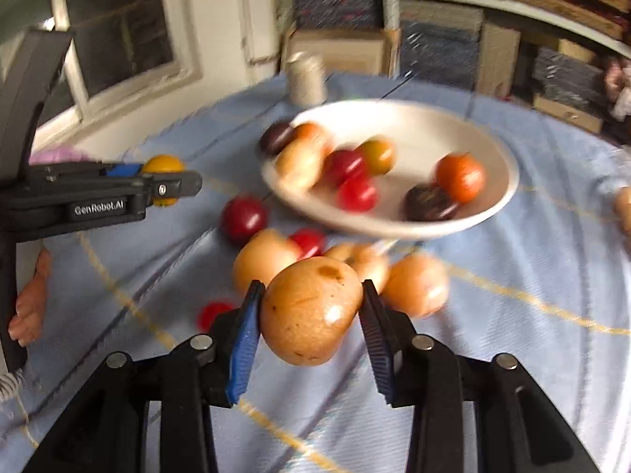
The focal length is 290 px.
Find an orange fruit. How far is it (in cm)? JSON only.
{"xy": [459, 173], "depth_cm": 21.0}
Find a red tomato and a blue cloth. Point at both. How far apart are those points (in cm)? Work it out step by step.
Red tomato: at (357, 195), depth ≈ 22.3 cm
Blue cloth: at (548, 285), depth ≈ 16.6 cm
Difference across the image ≈ 16.8 cm
Depth difference = 22.3 - 16.6 = 5.7 cm
Straight-line distance = √(difference across the image² + depth difference²) = √(16.8² + 5.7²) = 17.7 cm
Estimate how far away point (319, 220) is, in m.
0.234
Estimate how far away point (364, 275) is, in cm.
16.6
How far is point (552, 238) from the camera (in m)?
0.201
